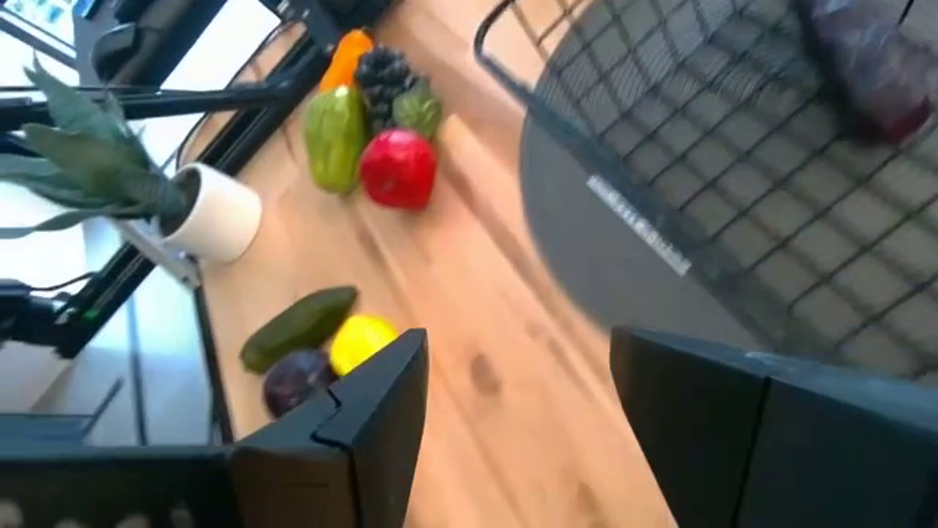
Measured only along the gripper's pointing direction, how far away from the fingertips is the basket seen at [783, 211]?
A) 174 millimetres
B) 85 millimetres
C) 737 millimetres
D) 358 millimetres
A
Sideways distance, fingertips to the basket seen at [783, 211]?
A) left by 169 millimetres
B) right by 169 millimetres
B
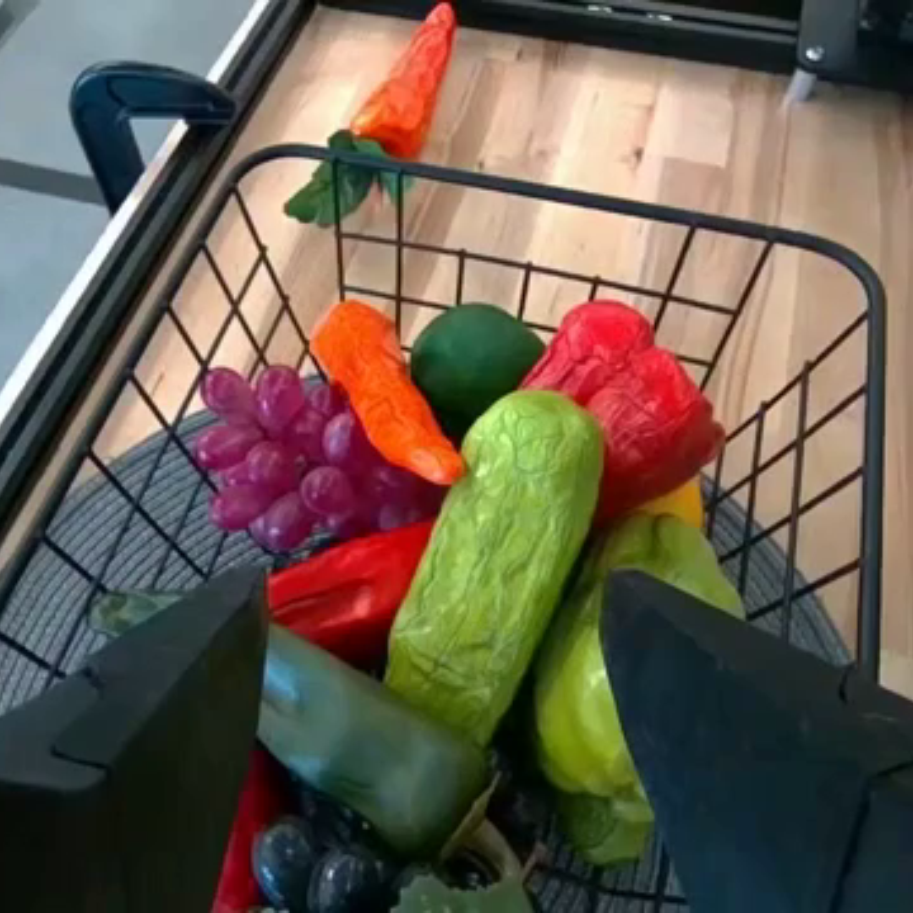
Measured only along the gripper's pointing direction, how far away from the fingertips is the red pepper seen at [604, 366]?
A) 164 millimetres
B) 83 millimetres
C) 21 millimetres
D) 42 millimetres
A
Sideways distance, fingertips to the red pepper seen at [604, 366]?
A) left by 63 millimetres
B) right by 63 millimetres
B
